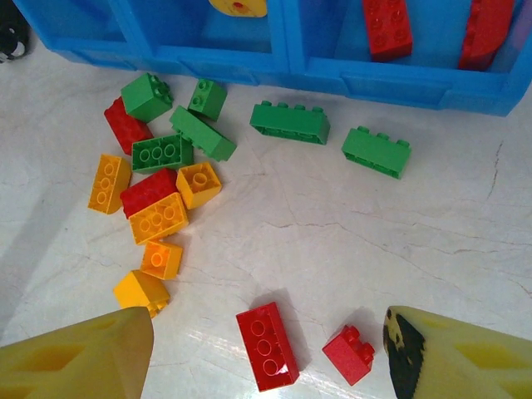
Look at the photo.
Query: Would you be wrong to say the small red brick at pixel (349, 355) is in neither the centre nor the left of the picture?
Result: no
Query: To set a block down between the long red brick at pixel (266, 345) and the small red brick at pixel (349, 355) in the image, which side of the small red brick at pixel (349, 355) should it go on, left or right?
Result: left
